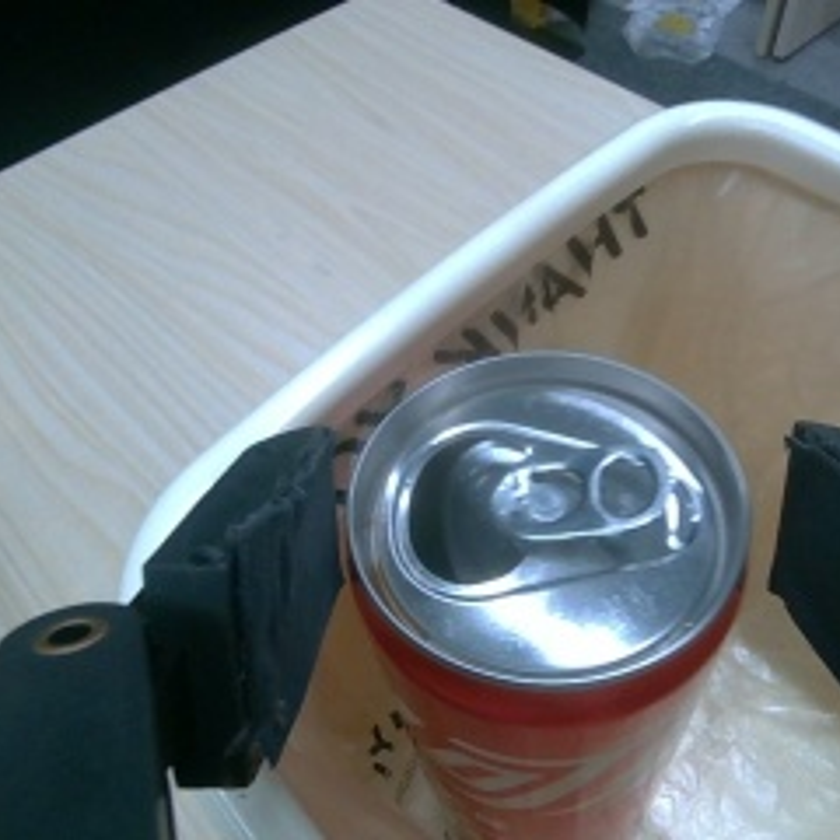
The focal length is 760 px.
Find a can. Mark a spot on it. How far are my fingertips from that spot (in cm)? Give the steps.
Where the fingertips would meet: pixel (548, 464), depth ≈ 11.2 cm
Can: pixel (547, 526), depth ≈ 8.4 cm
Forward = object depth - fingertip depth = 8.4 - 11.2 = -2.8 cm
Right of the fingertips ≈ -0.2 cm
Down from the fingertips ≈ 0.5 cm
Total distance = √(forward² + right² + down²) = √((-2.8)² + (-0.2)² + 0.5²) = 2.9 cm
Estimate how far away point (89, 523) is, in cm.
27.7
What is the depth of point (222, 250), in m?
0.356
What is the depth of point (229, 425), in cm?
29.9
